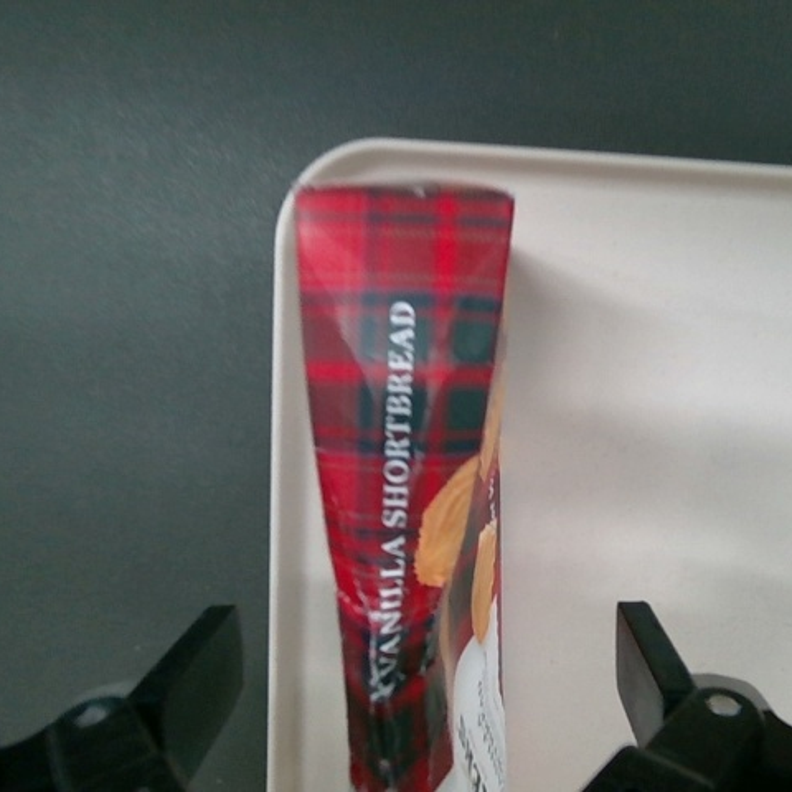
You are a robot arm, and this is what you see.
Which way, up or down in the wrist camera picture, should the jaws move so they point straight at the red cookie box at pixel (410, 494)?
up
